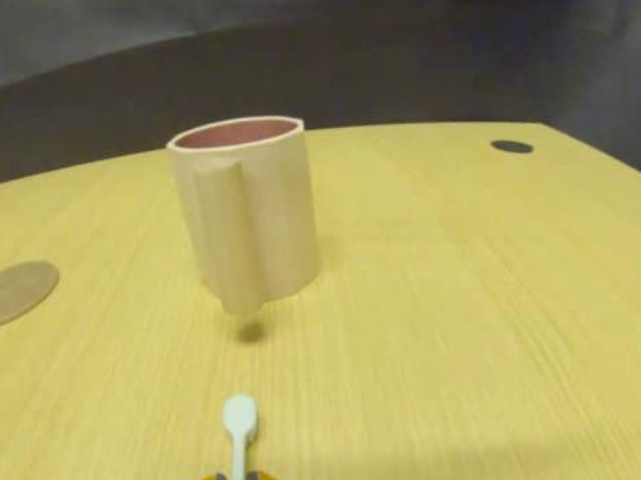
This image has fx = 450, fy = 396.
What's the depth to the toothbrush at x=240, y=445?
About 15.0cm from the camera.
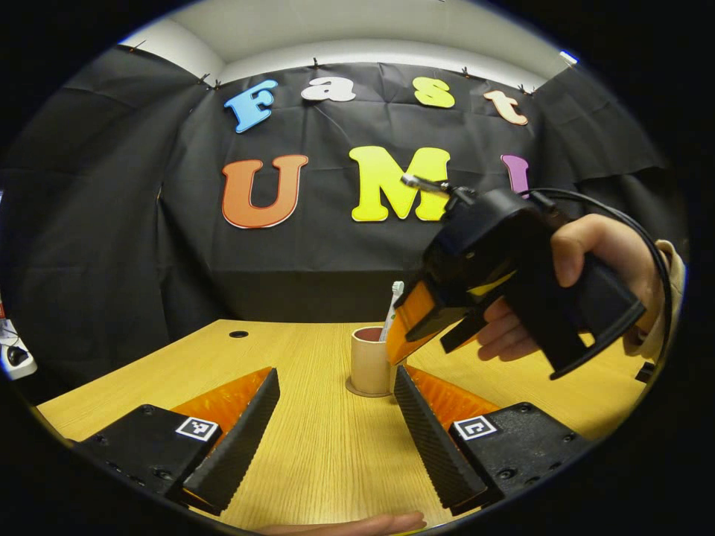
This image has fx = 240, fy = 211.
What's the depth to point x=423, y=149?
About 75.0cm from the camera.
